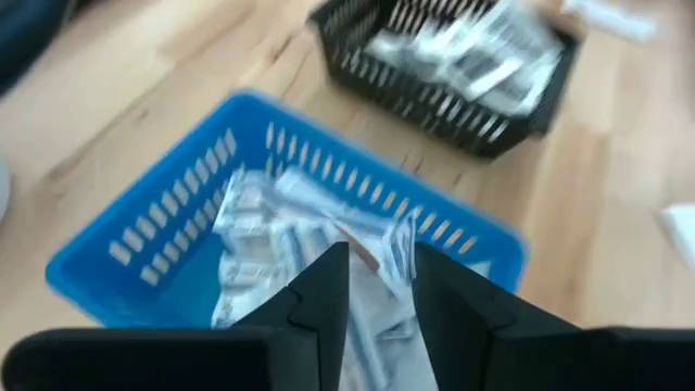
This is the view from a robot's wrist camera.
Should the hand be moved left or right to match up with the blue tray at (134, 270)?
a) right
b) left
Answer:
b
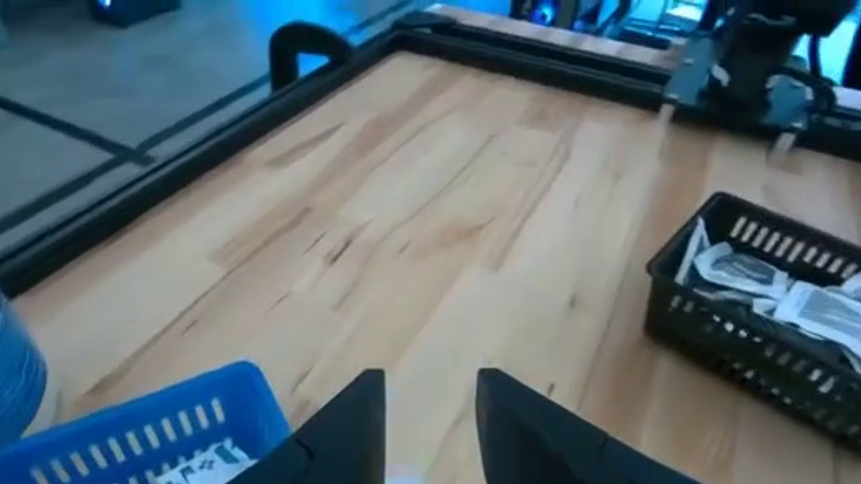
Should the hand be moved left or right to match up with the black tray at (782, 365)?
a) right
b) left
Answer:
a
